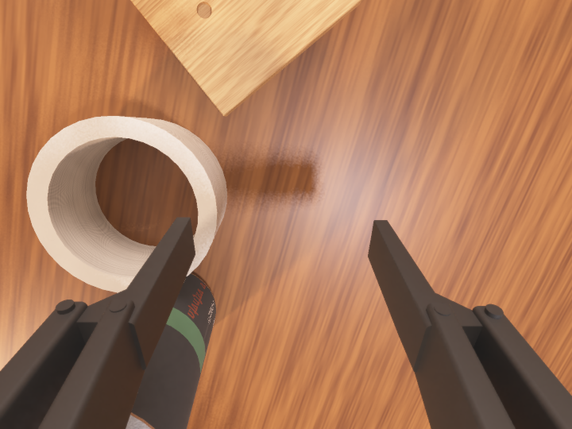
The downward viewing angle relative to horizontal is 74 degrees.
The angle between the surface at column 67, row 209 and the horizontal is 90 degrees.
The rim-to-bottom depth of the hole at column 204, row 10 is 0.004 m.
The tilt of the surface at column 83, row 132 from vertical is 90 degrees.
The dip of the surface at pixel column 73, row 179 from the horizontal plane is 90 degrees.
